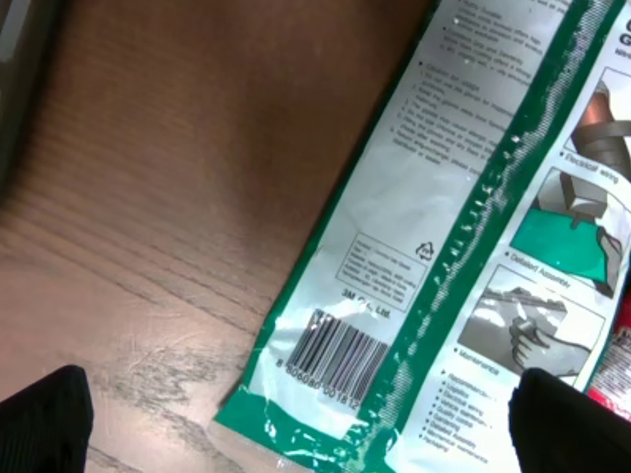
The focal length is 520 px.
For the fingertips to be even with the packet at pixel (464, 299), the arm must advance 11 cm.
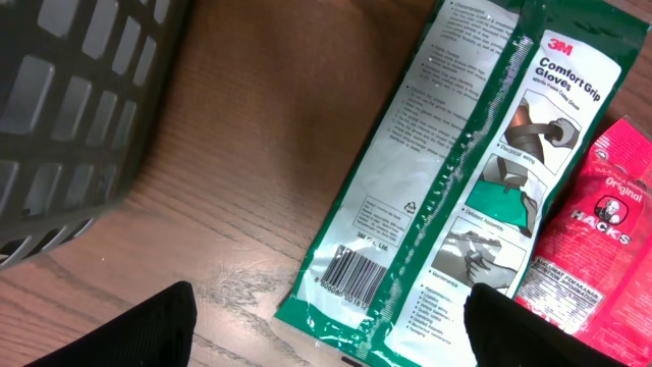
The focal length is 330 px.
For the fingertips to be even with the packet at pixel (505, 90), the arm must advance 15 cm.
